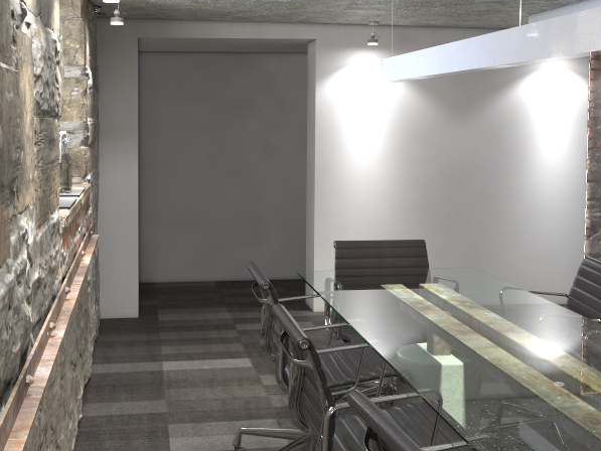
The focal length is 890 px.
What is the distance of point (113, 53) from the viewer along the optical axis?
247 inches

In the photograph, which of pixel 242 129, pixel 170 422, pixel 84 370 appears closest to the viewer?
pixel 170 422

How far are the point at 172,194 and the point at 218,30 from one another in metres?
1.91

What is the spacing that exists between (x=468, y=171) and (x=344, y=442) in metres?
4.27

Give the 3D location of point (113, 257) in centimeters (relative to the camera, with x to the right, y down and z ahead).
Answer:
(-134, 22, 644)

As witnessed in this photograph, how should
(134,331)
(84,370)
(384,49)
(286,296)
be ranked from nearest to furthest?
(84,370), (134,331), (384,49), (286,296)

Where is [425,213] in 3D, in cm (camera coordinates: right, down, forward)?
(95, -9, 681)

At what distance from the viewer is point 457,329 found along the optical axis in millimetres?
3173

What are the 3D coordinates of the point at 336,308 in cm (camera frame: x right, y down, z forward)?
(14, 32, 351)

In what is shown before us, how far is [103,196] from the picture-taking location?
20.9ft

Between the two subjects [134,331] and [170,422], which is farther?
[134,331]

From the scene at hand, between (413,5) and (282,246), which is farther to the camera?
(282,246)

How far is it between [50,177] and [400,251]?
6.70 ft

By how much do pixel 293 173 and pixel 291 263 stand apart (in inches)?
31.8

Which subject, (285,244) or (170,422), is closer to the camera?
(170,422)

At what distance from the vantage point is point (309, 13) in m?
5.90

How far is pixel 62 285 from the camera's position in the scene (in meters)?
3.20

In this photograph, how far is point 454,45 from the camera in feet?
10.8

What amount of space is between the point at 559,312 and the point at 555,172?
146 inches

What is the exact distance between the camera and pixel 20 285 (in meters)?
2.21

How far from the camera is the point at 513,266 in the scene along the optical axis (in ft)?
22.9

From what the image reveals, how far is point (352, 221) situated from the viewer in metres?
6.72

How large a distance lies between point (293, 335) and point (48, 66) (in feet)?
3.75
